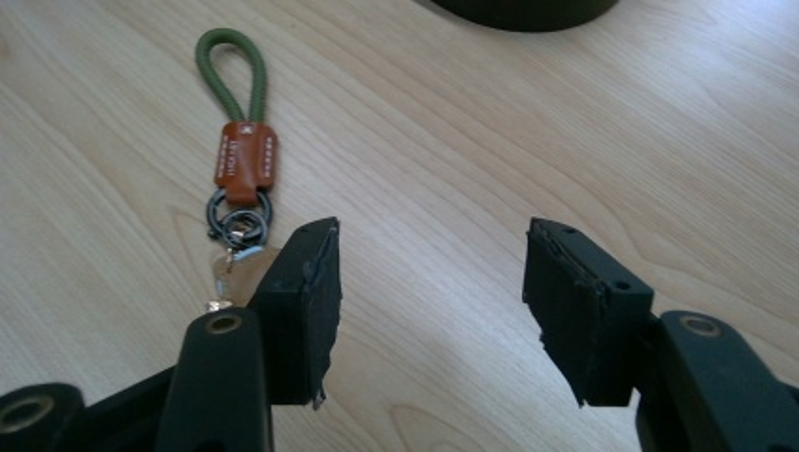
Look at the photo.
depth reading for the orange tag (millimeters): 186
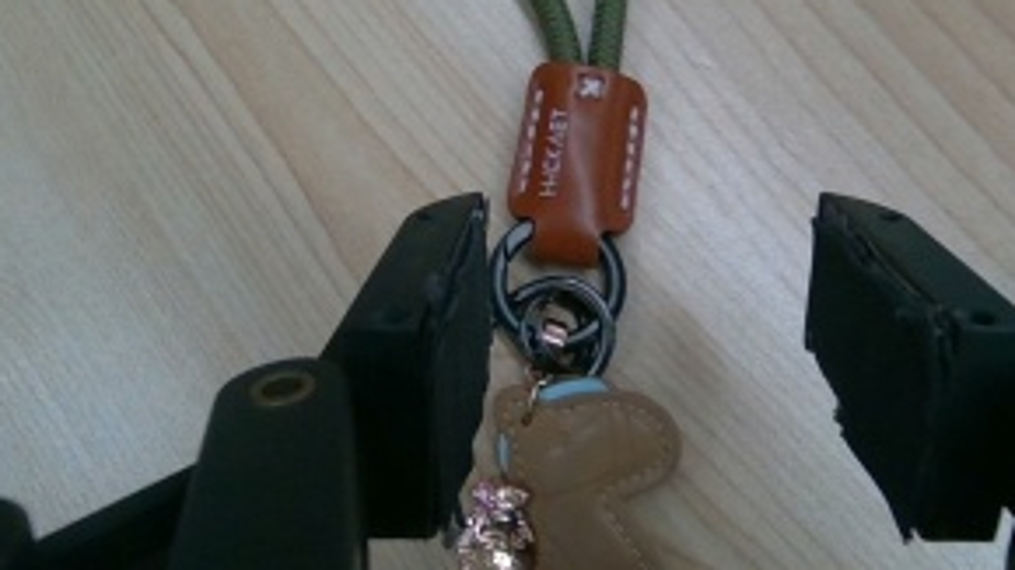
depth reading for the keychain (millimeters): 140
